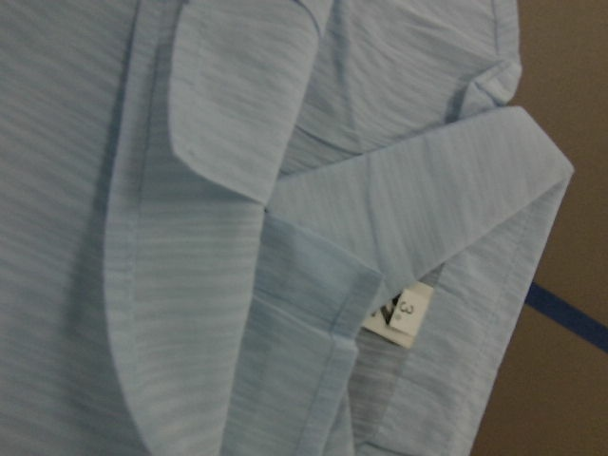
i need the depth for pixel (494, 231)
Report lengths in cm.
17.9 centimeters
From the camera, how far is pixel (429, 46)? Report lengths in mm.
180 millimeters
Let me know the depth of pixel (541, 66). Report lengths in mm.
194 millimeters
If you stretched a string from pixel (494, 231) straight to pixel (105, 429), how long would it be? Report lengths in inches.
6.2 inches
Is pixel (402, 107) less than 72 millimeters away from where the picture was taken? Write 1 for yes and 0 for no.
0
